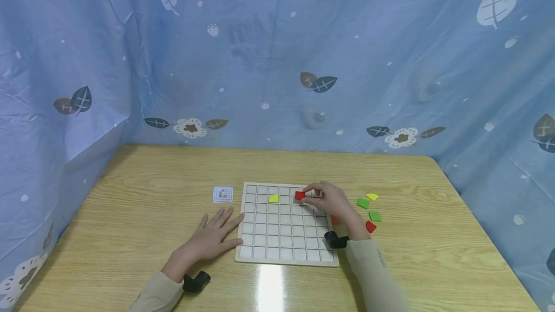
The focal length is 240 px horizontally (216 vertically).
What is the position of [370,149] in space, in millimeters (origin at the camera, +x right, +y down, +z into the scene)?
(292, -23, 771)

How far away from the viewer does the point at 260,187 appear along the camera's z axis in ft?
2.108

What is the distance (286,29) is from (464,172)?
0.635 meters

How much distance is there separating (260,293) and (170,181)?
0.374 m

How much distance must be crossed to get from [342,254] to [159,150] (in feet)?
1.918

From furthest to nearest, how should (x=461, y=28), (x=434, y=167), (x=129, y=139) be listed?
(x=434, y=167) → (x=129, y=139) → (x=461, y=28)

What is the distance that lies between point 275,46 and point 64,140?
18.80 inches

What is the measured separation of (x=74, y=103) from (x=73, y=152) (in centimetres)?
11.2

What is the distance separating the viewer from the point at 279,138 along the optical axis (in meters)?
0.708

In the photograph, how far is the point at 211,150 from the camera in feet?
2.367

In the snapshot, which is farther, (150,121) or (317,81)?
(150,121)

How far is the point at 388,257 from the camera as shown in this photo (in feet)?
1.826

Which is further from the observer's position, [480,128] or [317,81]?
[480,128]

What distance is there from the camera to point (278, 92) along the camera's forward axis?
1.886 feet

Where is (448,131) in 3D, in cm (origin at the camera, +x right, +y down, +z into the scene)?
(48.8, -7.8, 71.1)

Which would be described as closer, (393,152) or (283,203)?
(283,203)

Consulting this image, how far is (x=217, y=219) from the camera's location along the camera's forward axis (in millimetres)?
555

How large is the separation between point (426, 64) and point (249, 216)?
557mm

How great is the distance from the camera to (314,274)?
1.651 feet

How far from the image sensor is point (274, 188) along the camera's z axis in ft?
2.114

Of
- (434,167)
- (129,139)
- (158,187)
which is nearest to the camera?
(158,187)

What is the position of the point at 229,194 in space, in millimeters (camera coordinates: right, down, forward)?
(-126, 112, 618)

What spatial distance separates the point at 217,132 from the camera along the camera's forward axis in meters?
0.680
